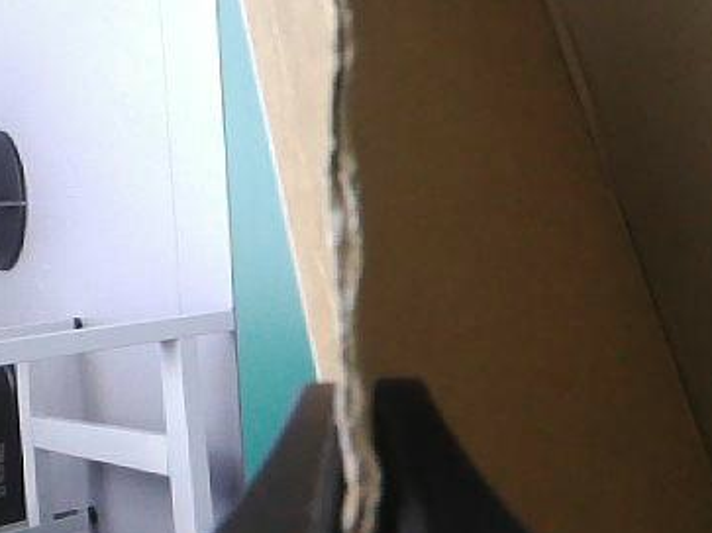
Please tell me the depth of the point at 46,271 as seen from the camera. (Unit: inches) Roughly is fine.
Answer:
134 inches
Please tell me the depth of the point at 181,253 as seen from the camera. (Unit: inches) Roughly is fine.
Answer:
104 inches
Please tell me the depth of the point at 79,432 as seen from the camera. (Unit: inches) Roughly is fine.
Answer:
116 inches
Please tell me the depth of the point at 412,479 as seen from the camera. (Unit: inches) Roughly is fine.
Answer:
4 inches
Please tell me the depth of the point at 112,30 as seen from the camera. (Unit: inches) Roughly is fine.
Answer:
113 inches
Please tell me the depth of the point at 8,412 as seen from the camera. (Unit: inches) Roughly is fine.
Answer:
139 inches
